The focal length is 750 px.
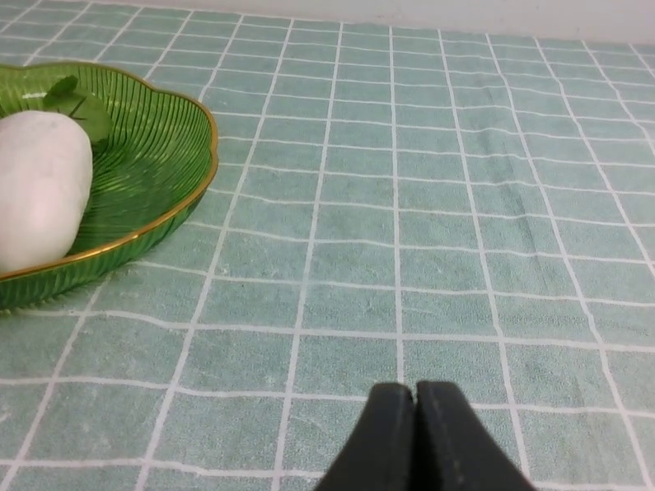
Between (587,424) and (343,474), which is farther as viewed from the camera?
(587,424)

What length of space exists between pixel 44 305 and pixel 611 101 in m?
0.461

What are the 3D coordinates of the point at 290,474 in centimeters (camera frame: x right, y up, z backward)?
(-1.4, -8.7, -28.7)

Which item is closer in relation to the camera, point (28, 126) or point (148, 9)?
point (28, 126)

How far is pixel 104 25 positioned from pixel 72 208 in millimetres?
365

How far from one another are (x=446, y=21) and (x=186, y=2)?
0.256 metres

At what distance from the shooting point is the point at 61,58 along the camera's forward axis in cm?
62.6

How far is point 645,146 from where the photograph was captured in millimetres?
534

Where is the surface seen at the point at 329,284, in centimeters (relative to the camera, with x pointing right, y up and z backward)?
(0.1, -2.0, -38.6)

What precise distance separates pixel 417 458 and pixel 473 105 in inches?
20.51

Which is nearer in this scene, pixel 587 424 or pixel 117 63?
pixel 587 424

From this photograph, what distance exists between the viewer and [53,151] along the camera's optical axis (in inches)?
15.53

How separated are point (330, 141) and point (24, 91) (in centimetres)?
19.6

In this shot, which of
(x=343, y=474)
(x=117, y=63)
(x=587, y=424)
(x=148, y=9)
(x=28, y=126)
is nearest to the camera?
(x=343, y=474)

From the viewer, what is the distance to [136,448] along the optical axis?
29.5cm

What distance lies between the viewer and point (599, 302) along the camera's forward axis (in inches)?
14.88

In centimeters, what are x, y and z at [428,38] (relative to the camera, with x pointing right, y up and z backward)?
(9.7, 20.0, -71.5)

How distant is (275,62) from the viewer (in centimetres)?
64.5

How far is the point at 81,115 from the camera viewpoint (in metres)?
0.481

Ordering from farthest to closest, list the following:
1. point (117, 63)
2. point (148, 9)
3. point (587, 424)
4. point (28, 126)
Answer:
1. point (148, 9)
2. point (117, 63)
3. point (28, 126)
4. point (587, 424)

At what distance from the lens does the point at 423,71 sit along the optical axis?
642 millimetres

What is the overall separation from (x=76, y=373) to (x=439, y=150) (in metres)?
0.290

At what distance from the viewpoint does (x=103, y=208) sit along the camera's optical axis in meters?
0.436
